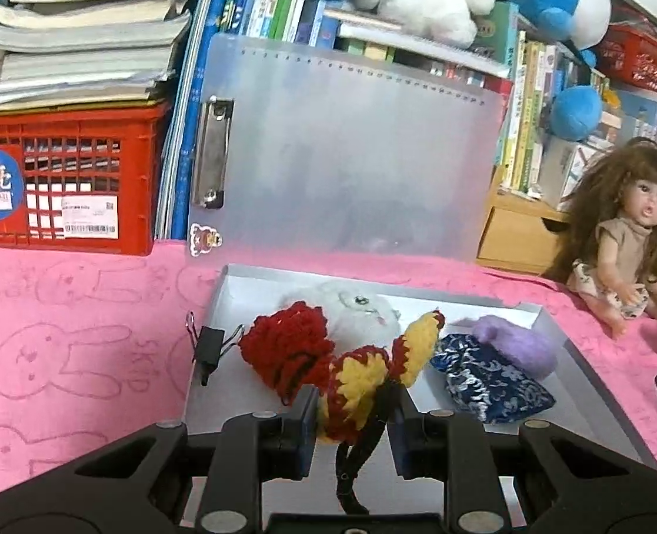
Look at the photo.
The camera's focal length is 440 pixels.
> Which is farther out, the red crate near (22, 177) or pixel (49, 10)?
the red crate near (22, 177)
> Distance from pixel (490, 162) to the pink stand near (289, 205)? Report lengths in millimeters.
I don't see a pink stand.
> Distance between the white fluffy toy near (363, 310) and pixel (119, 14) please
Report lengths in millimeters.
320 millimeters
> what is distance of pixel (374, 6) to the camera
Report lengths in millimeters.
465 millimeters
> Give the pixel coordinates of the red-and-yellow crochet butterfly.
(363, 383)
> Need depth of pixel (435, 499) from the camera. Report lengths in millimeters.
220 millimeters
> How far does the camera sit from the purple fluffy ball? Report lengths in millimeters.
303 millimeters
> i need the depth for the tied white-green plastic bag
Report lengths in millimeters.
I can't spot any tied white-green plastic bag.
